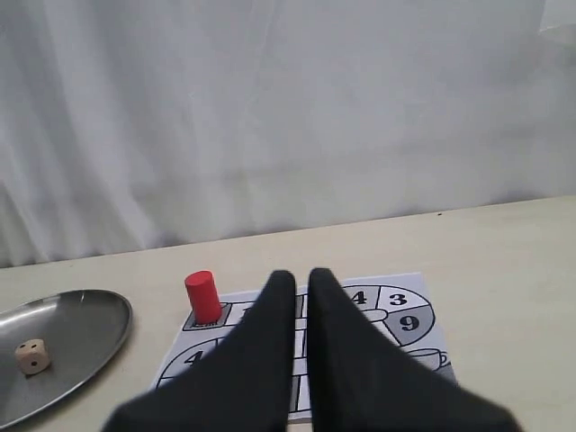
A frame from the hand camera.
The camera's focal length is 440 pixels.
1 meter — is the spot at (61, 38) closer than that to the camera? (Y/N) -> Y
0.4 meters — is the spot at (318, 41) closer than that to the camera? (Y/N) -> N
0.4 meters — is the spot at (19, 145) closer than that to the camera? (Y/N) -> N
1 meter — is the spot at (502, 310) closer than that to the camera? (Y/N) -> Y
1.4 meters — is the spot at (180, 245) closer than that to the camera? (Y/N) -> Y
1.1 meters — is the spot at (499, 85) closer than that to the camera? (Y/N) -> Y
